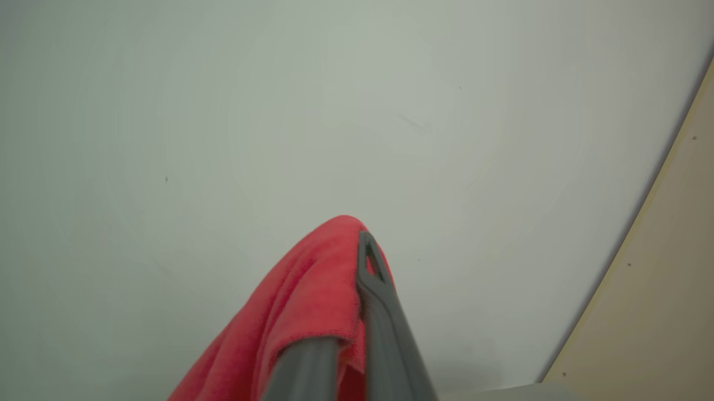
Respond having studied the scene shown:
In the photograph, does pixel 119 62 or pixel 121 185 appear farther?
pixel 121 185

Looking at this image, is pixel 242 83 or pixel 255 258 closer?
pixel 242 83

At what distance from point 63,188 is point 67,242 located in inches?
3.48

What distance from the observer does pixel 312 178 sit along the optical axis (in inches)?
17.67

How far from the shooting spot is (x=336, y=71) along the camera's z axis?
0.412 meters

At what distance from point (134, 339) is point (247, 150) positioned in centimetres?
41.3

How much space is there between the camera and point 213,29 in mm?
389

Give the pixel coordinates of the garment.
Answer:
(312, 301)

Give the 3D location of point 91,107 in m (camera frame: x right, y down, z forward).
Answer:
(-0.385, -0.167, 0.375)

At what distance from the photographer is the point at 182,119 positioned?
0.412 metres

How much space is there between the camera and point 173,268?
47.2cm

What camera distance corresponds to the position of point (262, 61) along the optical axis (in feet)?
1.360

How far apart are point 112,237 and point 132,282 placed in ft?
0.279

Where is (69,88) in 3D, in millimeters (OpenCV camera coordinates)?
(-408, -190, 360)

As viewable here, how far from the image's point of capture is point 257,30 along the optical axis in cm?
40.4

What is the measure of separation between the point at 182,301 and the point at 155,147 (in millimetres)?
273

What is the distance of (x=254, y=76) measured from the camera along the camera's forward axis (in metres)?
0.418
